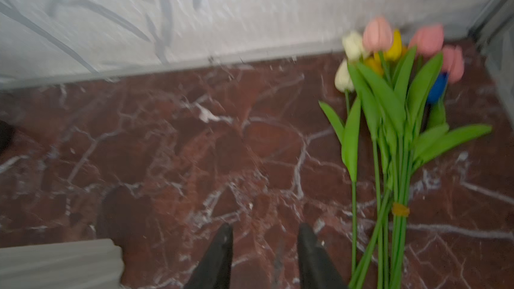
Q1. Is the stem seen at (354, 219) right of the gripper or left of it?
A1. right

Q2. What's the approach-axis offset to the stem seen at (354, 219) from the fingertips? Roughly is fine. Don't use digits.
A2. eleven centimetres

